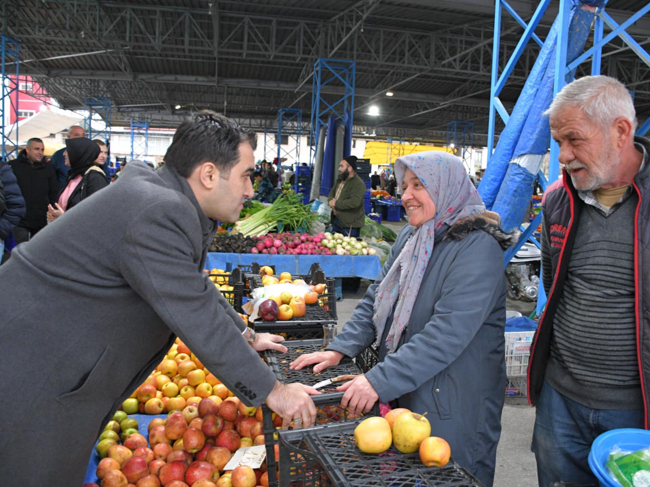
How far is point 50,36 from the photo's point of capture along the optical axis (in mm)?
13636

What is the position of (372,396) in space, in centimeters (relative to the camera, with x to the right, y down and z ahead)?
(16, 51, 171)

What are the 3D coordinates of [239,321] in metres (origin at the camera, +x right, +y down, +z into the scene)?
(-0.35, 0.32, 2.10)

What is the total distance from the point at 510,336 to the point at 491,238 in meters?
2.55

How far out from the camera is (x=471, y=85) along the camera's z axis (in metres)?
19.3

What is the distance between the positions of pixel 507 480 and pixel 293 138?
42.9m

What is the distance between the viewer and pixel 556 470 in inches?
73.6

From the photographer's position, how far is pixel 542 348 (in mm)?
1898

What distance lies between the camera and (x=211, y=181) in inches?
61.5

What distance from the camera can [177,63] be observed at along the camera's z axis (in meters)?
17.8

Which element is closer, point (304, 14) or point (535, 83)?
point (535, 83)

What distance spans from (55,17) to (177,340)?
14541mm

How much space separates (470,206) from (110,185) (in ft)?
4.10

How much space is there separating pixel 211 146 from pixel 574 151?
1193mm

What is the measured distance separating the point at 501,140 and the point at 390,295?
2.54 metres

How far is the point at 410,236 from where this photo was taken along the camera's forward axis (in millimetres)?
2106

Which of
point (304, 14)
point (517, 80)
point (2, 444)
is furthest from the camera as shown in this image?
point (517, 80)

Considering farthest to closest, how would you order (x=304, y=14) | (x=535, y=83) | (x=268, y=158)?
(x=268, y=158) > (x=304, y=14) > (x=535, y=83)

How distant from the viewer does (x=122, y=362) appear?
1488 millimetres

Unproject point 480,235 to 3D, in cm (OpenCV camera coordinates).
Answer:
(57, -3, 188)

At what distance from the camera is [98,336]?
1.42 m

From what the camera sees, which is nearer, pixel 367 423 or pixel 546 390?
pixel 367 423
